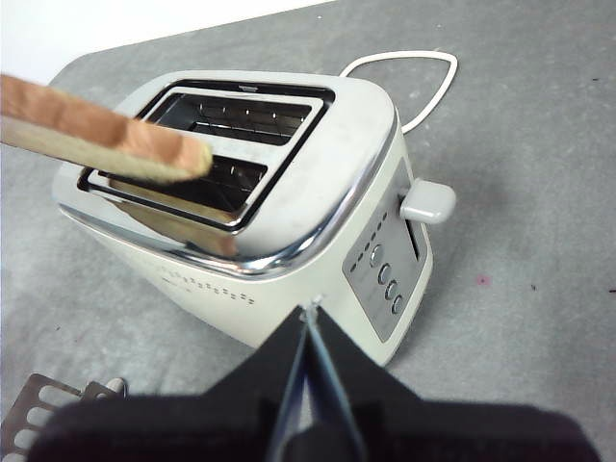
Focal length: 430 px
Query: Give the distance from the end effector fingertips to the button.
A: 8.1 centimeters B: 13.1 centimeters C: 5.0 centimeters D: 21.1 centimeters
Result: B
